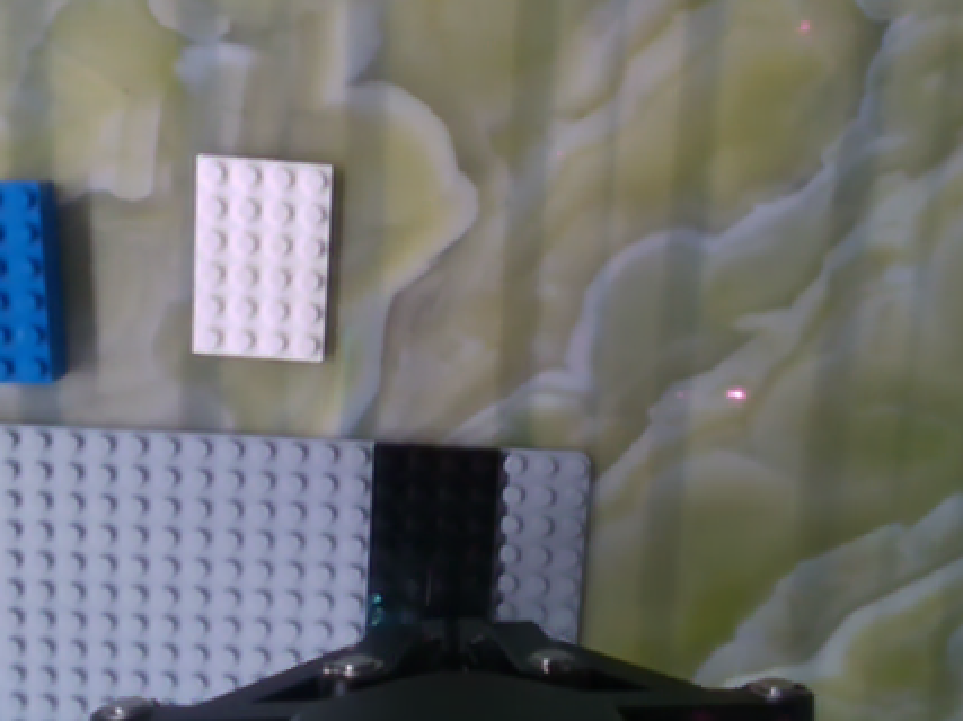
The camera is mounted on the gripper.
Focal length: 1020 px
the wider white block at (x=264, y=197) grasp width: 3.2 centimeters
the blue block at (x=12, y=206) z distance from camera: 23.8 centimeters
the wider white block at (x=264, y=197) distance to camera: 24.5 centimeters
